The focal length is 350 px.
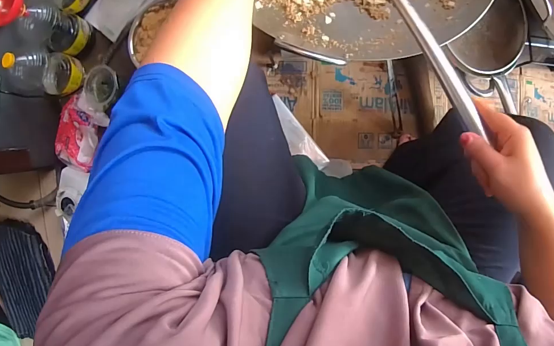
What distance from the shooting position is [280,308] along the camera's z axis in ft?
0.685

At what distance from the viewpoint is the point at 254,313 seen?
197mm

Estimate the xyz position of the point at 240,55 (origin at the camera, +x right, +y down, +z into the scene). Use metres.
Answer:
(-0.038, -0.116, 0.335)

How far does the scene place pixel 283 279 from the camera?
0.233 m

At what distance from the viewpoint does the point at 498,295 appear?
238 mm

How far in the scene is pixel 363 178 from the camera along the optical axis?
2.424 feet

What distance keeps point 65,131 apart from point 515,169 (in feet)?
3.050

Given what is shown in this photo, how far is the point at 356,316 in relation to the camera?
7.90 inches

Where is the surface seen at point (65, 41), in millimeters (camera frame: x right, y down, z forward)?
(-538, -298, 713)

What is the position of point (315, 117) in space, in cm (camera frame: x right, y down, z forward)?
(9.2, -13.2, 82.8)

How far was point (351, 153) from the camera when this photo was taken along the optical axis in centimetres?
84.4

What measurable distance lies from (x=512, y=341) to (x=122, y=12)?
0.985 m

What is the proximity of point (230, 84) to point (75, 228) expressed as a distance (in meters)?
0.198

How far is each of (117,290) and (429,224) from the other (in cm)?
42.0

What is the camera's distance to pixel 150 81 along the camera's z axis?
26.4 centimetres

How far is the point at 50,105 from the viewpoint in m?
0.781
